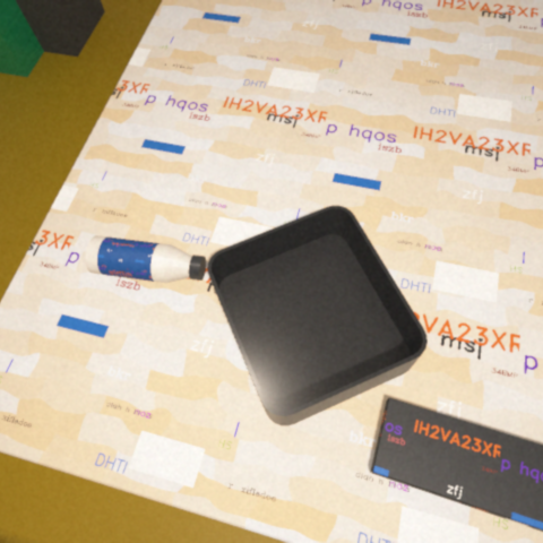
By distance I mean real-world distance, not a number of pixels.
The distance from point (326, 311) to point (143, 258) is 22 centimetres.
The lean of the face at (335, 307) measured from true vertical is 90°.
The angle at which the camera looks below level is 64°.
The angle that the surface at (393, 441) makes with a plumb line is 90°.
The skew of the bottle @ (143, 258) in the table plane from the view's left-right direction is 10°.
